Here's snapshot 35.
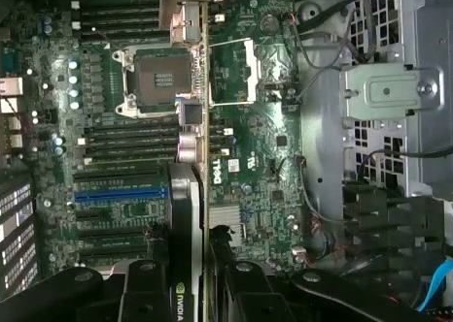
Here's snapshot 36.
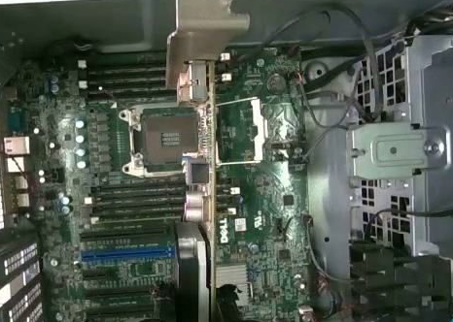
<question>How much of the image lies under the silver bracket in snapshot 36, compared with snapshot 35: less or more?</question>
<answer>less</answer>
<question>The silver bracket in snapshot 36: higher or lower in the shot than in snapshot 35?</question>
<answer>lower</answer>
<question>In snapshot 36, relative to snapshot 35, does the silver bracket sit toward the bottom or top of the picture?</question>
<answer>bottom</answer>
